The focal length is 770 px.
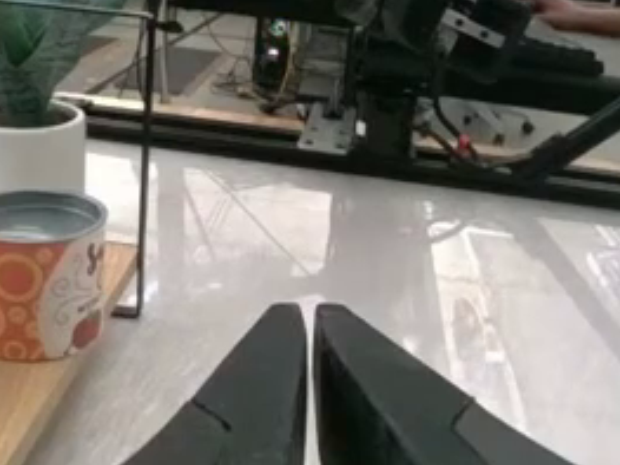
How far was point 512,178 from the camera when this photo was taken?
75.1 cm

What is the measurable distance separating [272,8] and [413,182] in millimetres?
488

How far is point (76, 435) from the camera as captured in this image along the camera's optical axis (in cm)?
35.3

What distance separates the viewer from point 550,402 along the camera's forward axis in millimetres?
433

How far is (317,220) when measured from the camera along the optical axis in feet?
2.085

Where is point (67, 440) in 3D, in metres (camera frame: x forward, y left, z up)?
(0.348, 0.113, -0.096)

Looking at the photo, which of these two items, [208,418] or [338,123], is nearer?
[208,418]

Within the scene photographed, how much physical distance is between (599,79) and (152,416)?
89.0 centimetres

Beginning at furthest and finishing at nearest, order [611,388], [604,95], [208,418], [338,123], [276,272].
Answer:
[604,95]
[338,123]
[276,272]
[611,388]
[208,418]

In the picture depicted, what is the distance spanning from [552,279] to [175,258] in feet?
0.916

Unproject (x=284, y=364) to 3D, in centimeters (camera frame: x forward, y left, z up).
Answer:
(8.4, 0.3, -1.4)

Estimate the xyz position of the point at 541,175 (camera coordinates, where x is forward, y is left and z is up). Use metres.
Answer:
(0.751, -0.219, 0.055)

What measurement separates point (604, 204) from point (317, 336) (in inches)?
28.15

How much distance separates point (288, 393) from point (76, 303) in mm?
273

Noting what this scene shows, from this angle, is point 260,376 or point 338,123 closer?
point 260,376

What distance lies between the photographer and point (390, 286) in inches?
21.28

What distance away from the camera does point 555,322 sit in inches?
20.53

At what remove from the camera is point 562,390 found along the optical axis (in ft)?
1.460

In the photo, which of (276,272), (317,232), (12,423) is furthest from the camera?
(317,232)

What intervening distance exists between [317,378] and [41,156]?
49.6 centimetres

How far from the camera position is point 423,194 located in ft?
2.384

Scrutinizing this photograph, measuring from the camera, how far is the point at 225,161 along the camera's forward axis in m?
0.751

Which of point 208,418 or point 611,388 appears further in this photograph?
point 611,388
